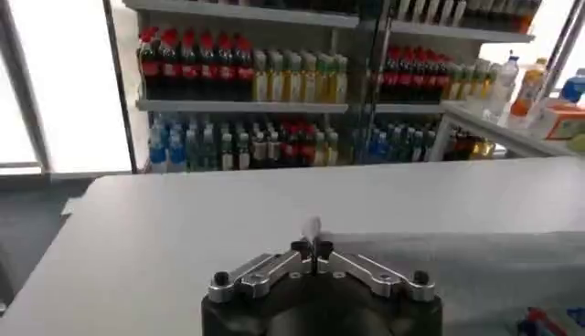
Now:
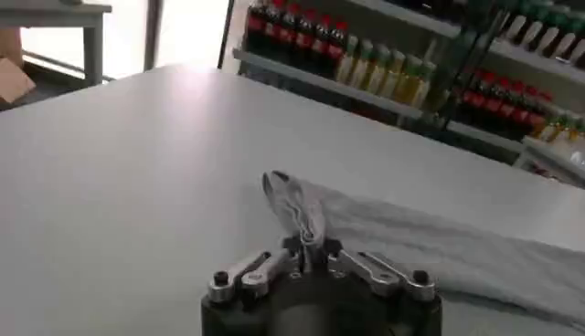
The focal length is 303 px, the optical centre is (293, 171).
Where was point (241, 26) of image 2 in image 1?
[136, 72]
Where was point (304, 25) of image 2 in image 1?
[205, 55]
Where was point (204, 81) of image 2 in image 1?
[133, 209]
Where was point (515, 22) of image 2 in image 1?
[403, 1]
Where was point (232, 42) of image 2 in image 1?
[132, 94]
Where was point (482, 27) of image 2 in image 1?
[378, 14]
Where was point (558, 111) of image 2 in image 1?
[457, 68]
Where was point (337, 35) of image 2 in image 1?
[243, 56]
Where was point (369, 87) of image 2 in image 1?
[291, 97]
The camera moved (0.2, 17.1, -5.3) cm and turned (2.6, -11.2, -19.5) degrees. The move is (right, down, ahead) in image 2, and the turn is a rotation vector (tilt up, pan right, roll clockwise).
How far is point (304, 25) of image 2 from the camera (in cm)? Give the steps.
Same point in image 1: (205, 55)
Lens distortion: small
Corrected for the turn = (205, 55) rotated by (-2.6, 11.2, 19.5) degrees = (306, 61)
Shift in y = 61 - 25 = 36 px
Pixels from centre = 61 - 171 = -110 px
Depth = (focal length * move down - pixels from centre * move ahead) / shift = (303 * 17.1 - (-110) * (-5.3)) / 36 = (5181.3 - 583) / 36 = 4598.3 / 36 = 127.7 cm
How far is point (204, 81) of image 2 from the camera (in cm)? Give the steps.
Same point in image 1: (133, 209)
Lens distortion: small
Corrected for the turn = (133, 209) rotated by (-2.6, 11.2, 19.5) degrees = (196, 177)
Shift in y = 177 - 81 = 96 px
Pixels from centre = 177 - 171 = 6 px
Depth = (focal length * move down - pixels from centre * move ahead) / shift = (303 * 17.1 - 6 * (-5.3)) / 96 = (5181.3 - (-31.8)) / 96 = 5213.1 / 96 = 54.3 cm
